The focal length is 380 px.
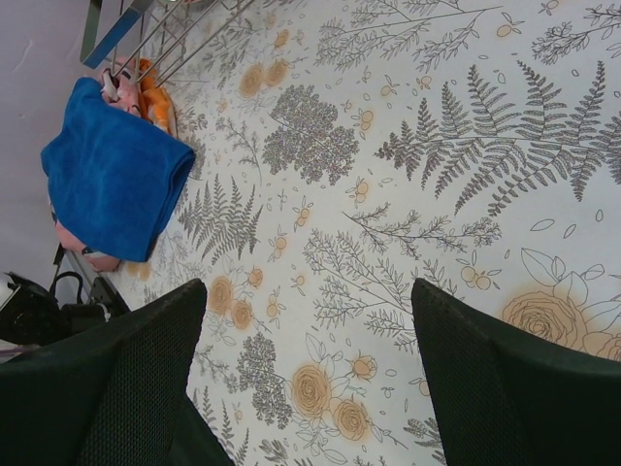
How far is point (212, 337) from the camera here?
0.393 meters

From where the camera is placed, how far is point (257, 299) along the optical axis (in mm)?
357

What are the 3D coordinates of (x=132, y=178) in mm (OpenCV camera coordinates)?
(-222, -74, 472)

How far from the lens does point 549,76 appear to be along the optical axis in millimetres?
223

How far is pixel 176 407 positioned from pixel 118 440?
0.035 m

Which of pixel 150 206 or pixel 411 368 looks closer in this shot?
pixel 411 368

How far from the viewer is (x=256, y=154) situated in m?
0.395

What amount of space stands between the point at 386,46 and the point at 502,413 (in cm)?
29.8

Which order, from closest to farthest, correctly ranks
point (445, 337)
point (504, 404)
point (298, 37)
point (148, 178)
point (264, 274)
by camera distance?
point (504, 404)
point (445, 337)
point (264, 274)
point (298, 37)
point (148, 178)

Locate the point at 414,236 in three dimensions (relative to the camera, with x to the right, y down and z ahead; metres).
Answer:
(0.072, -0.001, 0.263)

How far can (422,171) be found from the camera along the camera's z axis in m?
0.267

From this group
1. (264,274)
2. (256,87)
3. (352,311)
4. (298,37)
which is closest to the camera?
(352,311)

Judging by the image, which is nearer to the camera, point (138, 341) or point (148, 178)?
point (138, 341)

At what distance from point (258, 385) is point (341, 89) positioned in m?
0.270

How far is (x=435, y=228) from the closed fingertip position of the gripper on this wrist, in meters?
0.137

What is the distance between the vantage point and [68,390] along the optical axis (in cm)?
6.6

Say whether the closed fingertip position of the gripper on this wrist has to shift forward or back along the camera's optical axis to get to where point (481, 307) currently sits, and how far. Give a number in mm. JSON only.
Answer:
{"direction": "forward", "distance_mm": 77}

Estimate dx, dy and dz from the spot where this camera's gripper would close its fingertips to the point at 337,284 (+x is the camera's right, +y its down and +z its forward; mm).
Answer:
(22, 18, 150)

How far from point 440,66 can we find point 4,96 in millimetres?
688

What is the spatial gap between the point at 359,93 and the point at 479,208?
5.71 inches

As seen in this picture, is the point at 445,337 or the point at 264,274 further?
the point at 264,274

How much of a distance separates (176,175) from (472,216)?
36.3 centimetres

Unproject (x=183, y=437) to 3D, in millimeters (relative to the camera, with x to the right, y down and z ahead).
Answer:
(-132, 209, 394)

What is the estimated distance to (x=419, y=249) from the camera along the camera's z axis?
25.9 cm

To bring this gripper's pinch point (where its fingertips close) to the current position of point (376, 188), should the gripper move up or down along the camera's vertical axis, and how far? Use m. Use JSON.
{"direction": "up", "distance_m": 0.056}

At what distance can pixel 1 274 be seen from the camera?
0.456 m

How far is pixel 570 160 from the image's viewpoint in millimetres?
209
